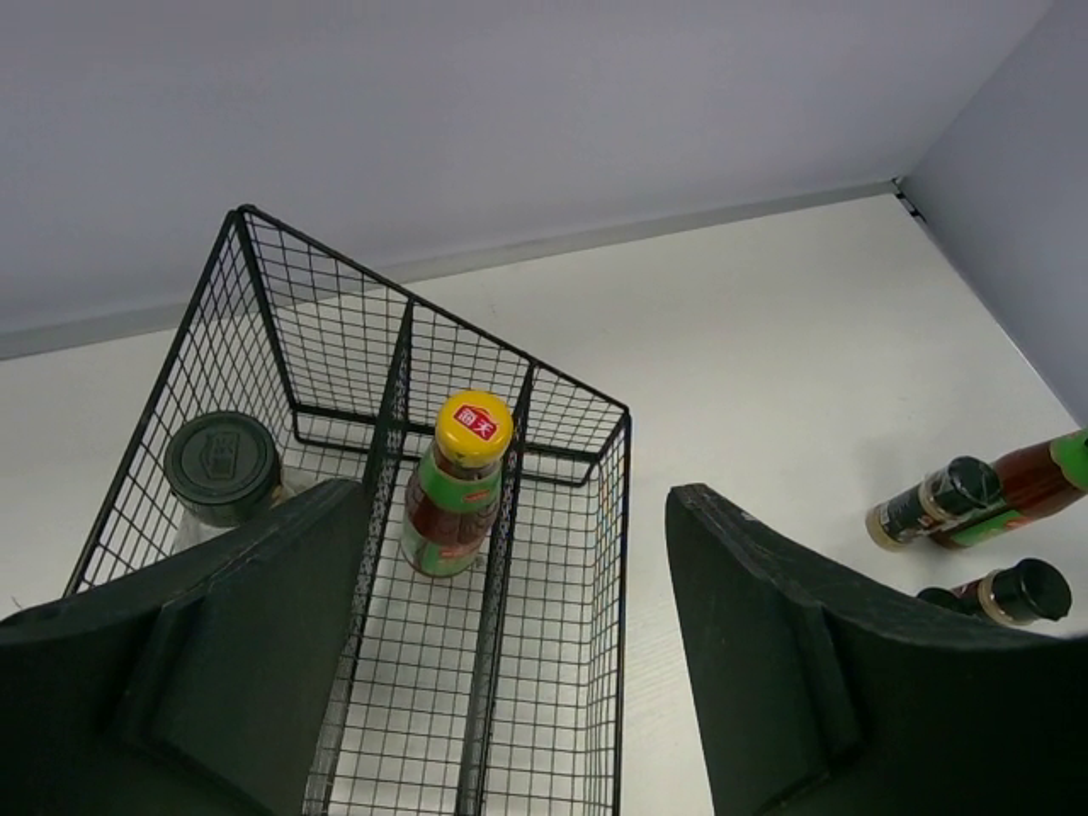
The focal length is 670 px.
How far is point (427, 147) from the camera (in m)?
0.51
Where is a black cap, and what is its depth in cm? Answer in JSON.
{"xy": [221, 466], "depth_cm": 19.4}
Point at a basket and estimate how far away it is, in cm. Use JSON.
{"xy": [315, 349], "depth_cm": 53.7}
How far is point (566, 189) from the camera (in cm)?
61.5
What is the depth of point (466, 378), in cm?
53.9
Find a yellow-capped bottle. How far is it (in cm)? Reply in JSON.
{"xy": [454, 485], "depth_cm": 31.1}
